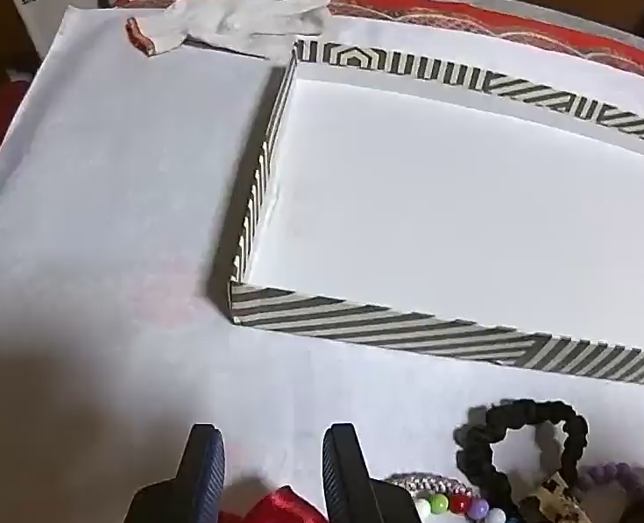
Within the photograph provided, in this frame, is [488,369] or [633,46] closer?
[488,369]

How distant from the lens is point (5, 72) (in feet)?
2.869

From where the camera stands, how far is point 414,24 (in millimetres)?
495

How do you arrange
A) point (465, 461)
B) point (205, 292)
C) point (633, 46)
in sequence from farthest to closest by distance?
point (633, 46) → point (205, 292) → point (465, 461)

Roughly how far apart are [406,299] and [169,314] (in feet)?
0.411

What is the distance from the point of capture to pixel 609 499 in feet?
0.742

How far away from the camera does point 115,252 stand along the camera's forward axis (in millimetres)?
289

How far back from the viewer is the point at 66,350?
9.78 inches

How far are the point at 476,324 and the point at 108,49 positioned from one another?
1.257 ft

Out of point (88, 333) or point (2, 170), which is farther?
point (2, 170)

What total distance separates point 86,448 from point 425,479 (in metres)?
0.156

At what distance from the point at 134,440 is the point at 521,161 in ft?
1.033

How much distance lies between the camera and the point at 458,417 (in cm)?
24.9

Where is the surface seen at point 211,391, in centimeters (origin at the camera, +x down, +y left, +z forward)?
(6.1, 5.2, 24.5)

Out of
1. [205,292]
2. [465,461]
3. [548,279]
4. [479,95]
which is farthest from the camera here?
[479,95]

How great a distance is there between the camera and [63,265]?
28.1 cm

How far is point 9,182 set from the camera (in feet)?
1.049

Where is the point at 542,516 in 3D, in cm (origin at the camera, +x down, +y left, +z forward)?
(10.6, -9.7, 19.8)

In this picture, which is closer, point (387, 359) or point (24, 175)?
point (387, 359)

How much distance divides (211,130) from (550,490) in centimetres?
30.3

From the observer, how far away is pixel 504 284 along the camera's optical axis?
30.1 cm

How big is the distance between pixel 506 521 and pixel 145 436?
0.168 metres

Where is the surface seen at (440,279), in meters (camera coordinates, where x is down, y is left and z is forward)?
(0.009, -0.067, 0.298)
